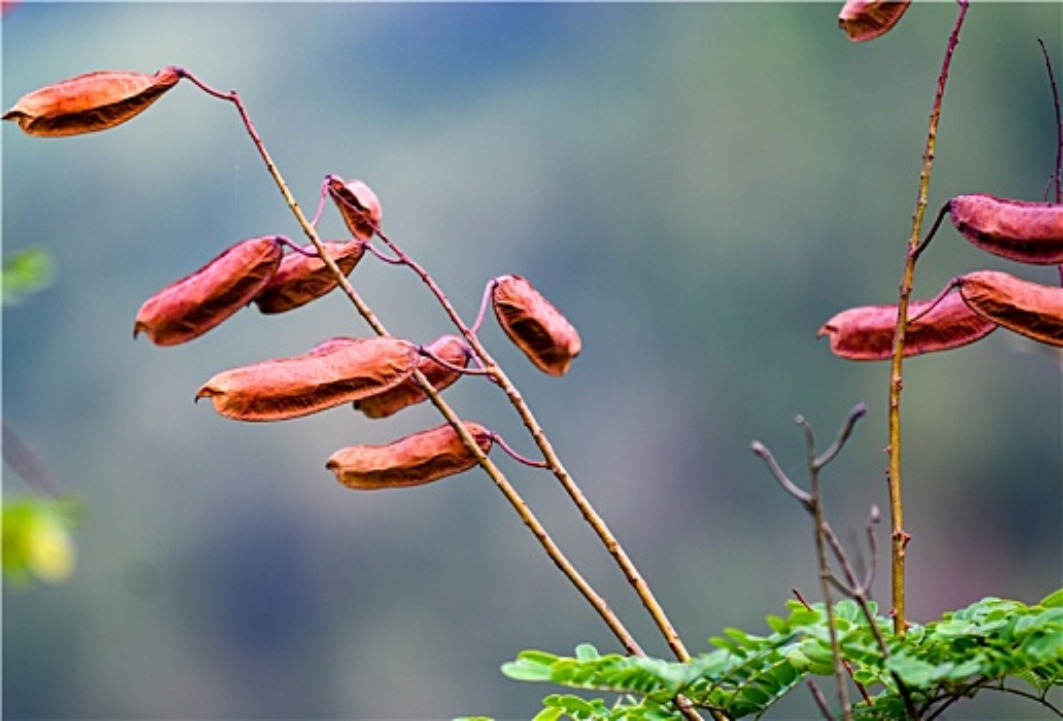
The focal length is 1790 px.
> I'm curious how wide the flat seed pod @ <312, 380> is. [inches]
My estimate is 0.8 in.
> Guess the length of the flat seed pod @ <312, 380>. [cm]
It comes to about 7.6 cm.
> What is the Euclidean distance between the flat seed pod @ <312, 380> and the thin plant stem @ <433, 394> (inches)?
The distance is about 1.8 in.
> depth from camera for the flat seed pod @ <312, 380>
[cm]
I'd say 60.7 cm.
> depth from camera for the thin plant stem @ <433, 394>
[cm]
That's 62.6 cm.
